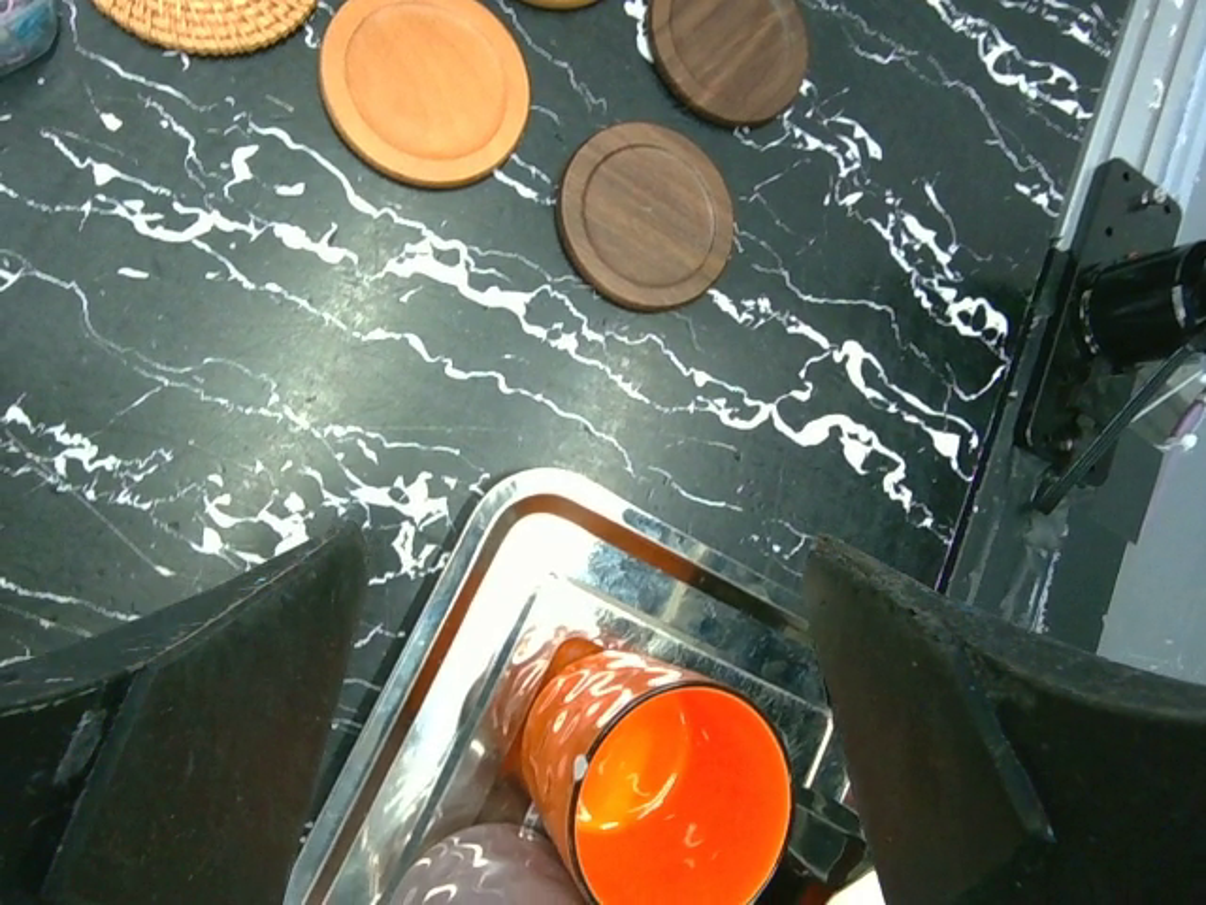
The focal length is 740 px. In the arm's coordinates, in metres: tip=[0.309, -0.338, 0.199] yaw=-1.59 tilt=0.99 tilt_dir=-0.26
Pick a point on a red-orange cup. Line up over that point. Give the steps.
Red-orange cup: at (654, 772)
Spot straight below the gripper: (444, 529)
Offset right in the image ≈ 0.092 m
Offset up in the image ≈ -0.106 m
Image right, in the arm's axes = (cos(yaw), sin(yaw)) = (cos(-1.59), sin(-1.59)) = (-0.019, -1.000)
Image up, in the arm's axes = (-sin(yaw), cos(yaw)) = (1.000, -0.019)
Move = offset right × image right + offset up × image up = 0.092 × (-0.019, -1.000) + (-0.106) × (1.000, -0.019) = (-0.108, -0.090) m
Goal = tip + move = (0.309, -0.338) + (-0.108, -0.090) = (0.201, -0.428) m
Distance to move = √((-0.108)² + (-0.090)²) = 0.141 m
Already lined up (within 0.02 m)? 0.141 ≥ 0.02, so no
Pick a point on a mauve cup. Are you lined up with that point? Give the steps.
Mauve cup: at (492, 862)
Spot straight below the gripper: (444, 529)
Offset right in the image ≈ 0.016 m
Offset up in the image ≈ -0.127 m
Image right, in the arm's axes = (cos(yaw), sin(yaw)) = (cos(-1.59), sin(-1.59)) = (-0.019, -1.000)
Image up, in the arm's axes = (-sin(yaw), cos(yaw)) = (1.000, -0.019)
Move = offset right × image right + offset up × image up = 0.016 × (-0.019, -1.000) + (-0.127) × (1.000, -0.019) = (-0.127, -0.014) m
Goal = tip + move = (0.309, -0.338) + (-0.127, -0.014) = (0.182, -0.352) m
Distance to move = √((-0.127)² + (-0.014)²) = 0.128 m
Lined up (within 0.02 m)? 0.128 ≥ 0.02, so no
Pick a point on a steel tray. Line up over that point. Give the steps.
Steel tray: at (554, 560)
Spot straight below the gripper: (444, 529)
Offset right in the image ≈ 0.049 m
Offset up in the image ≈ -0.013 m
Image right, in the arm's axes = (cos(yaw), sin(yaw)) = (cos(-1.59), sin(-1.59)) = (-0.019, -1.000)
Image up, in the arm's axes = (-sin(yaw), cos(yaw)) = (1.000, -0.019)
Move = offset right × image right + offset up × image up = 0.049 × (-0.019, -1.000) + (-0.013) × (1.000, -0.019) = (-0.014, -0.049) m
Goal = tip + move = (0.309, -0.338) + (-0.014, -0.049) = (0.295, -0.387) m
Distance to move = √((-0.014)² + (-0.049)²) = 0.051 m
Already lined up (within 0.02 m)? 0.051 ≥ 0.02, so no
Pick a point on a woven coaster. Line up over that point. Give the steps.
Woven coaster: at (219, 29)
Spot straight below the gripper: (444, 529)
Offset right in the image ≈ -0.096 m
Offset up in the image ≈ 0.199 m
Image right, in the arm's axes = (cos(yaw), sin(yaw)) = (cos(-1.59), sin(-1.59)) = (-0.019, -1.000)
Image up, in the arm's axes = (-sin(yaw), cos(yaw)) = (1.000, -0.019)
Move = offset right × image right + offset up × image up = -0.096 × (-0.019, -1.000) + 0.199 × (1.000, -0.019) = (0.201, 0.092) m
Goal = tip + move = (0.309, -0.338) + (0.201, 0.092) = (0.510, -0.246) m
Distance to move = √(0.201² + 0.092²) = 0.221 m
Already lined up (within 0.02 m)? 0.221 ≥ 0.02, so no
